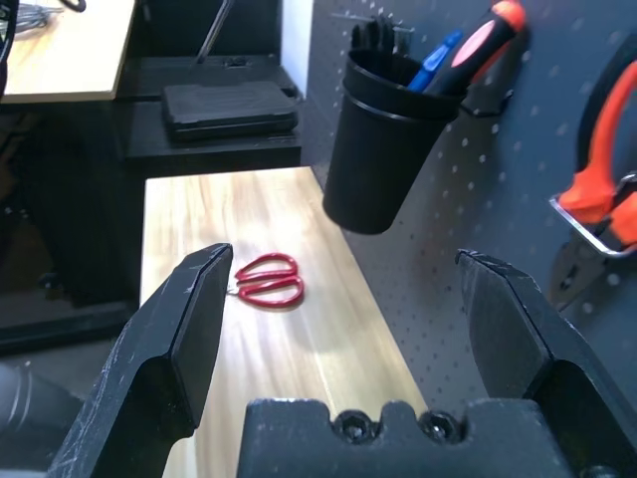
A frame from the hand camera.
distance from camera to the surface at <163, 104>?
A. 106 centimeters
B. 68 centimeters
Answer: A
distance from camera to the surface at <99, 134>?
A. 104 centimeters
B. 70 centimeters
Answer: B
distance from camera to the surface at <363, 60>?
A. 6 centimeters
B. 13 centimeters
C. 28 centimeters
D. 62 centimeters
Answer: C
